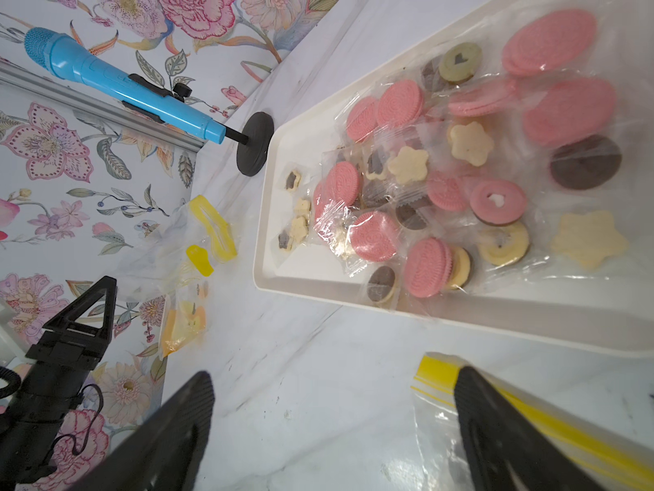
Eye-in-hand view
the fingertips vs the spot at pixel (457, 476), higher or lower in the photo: Higher
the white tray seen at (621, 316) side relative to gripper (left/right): Right
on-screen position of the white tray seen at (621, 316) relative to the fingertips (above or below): Above
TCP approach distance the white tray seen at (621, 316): 5 centimetres
